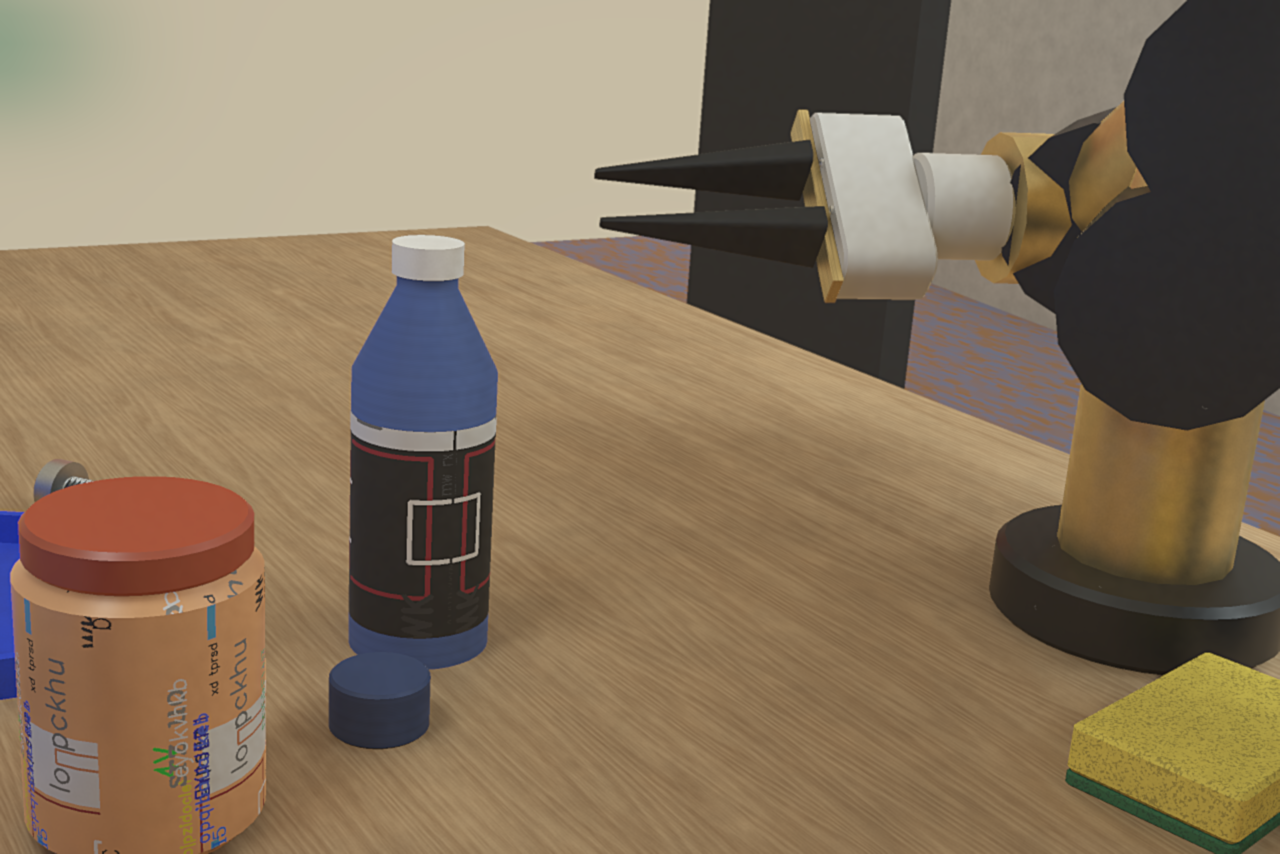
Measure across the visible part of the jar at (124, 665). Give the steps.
Real size: about 7.9 cm
Edges: (16, 666), (264, 664)
Size in pixels = sqrt((264 - 16)^2 + (666 - 664)^2) = 248 px
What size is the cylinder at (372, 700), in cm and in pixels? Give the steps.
Real size: about 3.9 cm
Edges: (329, 700), (429, 700)
Size in pixels = 429 - 329 = 100 px
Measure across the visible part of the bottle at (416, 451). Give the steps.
Real size: about 6.1 cm
Edges: (350, 451), (494, 453)
Size in pixels = sqrt((494 - 350)^2 + (453 - 451)^2) = 144 px
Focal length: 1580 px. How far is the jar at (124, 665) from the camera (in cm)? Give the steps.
Distance = focal length * real size / size in pixels = 1580 * 7.9 / 248 = 50.3 cm
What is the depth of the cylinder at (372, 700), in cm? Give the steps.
Distance = focal length * real size / size in pixels = 1580 * 3.9 / 100 = 61.6 cm
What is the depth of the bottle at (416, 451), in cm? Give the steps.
Distance = focal length * real size / size in pixels = 1580 * 6.1 / 144 = 66.9 cm
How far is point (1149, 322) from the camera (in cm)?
69.9
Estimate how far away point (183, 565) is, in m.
0.505
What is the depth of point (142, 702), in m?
0.509
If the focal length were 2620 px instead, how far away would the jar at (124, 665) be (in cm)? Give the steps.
Distance = focal length * real size / size in pixels = 2620 * 7.9 / 248 = 83.5 cm
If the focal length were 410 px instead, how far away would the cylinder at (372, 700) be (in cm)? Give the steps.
Distance = focal length * real size / size in pixels = 410 * 3.9 / 100 = 16.0 cm
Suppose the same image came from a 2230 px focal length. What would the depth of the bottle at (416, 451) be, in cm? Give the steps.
Distance = focal length * real size / size in pixels = 2230 * 6.1 / 144 = 94.5 cm
